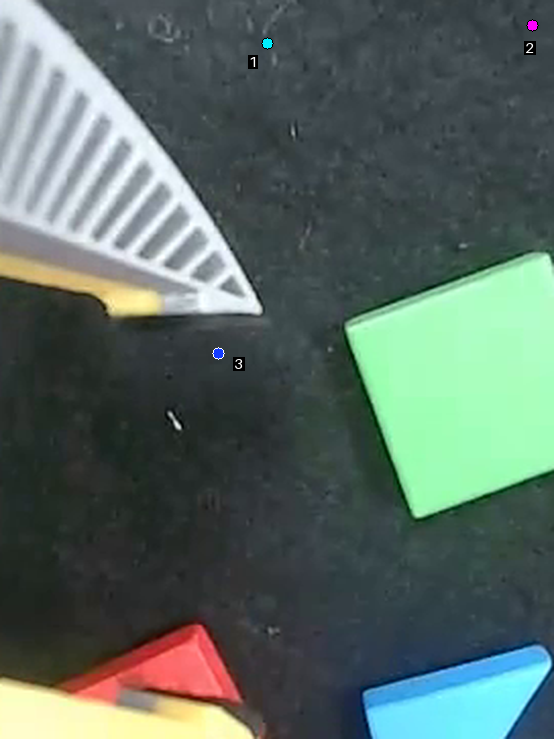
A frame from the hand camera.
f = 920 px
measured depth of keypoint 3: 16.0 centimetres.
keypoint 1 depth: 15.2 centimetres.
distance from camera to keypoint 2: 15.0 centimetres.
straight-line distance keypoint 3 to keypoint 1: 5.1 centimetres.
